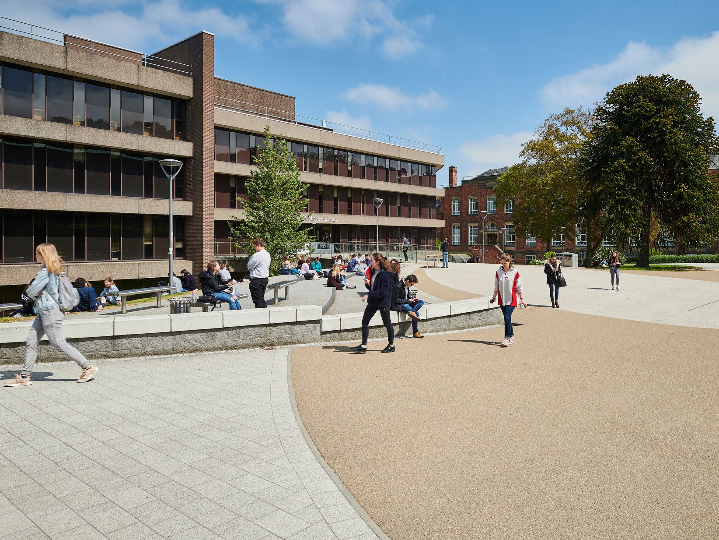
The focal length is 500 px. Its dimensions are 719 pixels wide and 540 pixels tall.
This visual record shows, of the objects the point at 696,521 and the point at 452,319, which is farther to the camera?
the point at 452,319

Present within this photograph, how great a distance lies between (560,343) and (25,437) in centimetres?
890

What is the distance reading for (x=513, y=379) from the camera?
7172mm

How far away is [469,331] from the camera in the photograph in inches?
452

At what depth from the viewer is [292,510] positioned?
11.9ft

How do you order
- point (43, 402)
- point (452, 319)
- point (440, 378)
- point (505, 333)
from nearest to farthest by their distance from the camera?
point (43, 402)
point (440, 378)
point (505, 333)
point (452, 319)

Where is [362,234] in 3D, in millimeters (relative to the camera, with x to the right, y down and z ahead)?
(355, -3381, 47946)

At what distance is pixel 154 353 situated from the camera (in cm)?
858

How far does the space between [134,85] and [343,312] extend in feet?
72.5

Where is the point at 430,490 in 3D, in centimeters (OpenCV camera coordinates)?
(55, 169, 390)

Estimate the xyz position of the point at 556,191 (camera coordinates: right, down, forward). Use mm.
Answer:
(16411, -6540, 40583)

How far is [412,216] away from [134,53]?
29709 millimetres

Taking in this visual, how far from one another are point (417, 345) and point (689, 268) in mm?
33326

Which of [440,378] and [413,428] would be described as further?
[440,378]

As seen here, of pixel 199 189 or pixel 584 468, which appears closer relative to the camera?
pixel 584 468

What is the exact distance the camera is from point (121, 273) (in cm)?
2819

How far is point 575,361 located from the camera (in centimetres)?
835

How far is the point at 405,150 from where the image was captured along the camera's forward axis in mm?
50236

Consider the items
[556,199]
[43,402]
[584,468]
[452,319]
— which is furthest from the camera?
[556,199]

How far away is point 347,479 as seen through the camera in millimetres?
4109

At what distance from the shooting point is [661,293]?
65.0 feet

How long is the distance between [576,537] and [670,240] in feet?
138

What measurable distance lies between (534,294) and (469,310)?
348 inches
